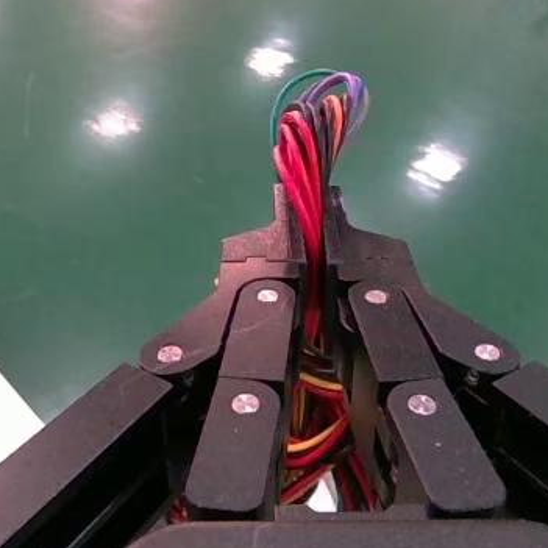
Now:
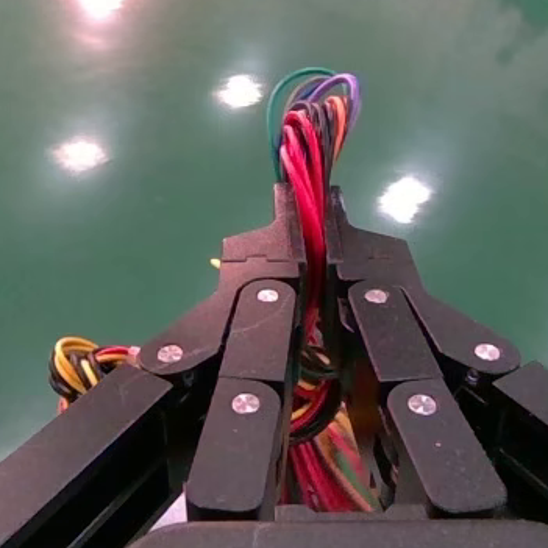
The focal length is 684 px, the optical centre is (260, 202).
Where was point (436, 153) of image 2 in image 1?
[465, 129]
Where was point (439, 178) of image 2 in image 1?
[468, 154]
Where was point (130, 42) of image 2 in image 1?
[164, 21]
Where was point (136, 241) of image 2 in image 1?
[173, 216]
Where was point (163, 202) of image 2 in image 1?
[198, 178]
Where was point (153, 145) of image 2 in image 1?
[188, 123]
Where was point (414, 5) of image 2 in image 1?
out of view
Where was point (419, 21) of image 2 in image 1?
out of view
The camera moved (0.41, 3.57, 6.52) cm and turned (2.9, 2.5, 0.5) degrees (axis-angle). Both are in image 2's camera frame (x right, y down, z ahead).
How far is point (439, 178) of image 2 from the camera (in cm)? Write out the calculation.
Match in image 1: (468, 154)
Lens distortion: small
Without the rotation = (468, 154) rotated by (-2.9, -2.5, -0.5) degrees = (435, 187)
Parallax in y = 187 − 178 = 9 px, too small to triangulate
Estimated depth ≈ 240.8 cm
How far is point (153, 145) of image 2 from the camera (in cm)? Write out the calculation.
Match in image 1: (188, 123)
Lens distortion: small
Without the rotation = (188, 123) rotated by (-2.9, -2.5, -0.5) degrees = (158, 158)
Parallax in y = 158 − 145 = 13 px
Pixels from centre = 158 − 202 = -44 px
Depth = (focal length × move down − pixels from centre × move ahead) / parallax = (684 × 3.57 − (-44) × 6.52) / 13 = (2441.88 − (-286.88)) / 13 = 2728.76 / 13 = 209.9 cm
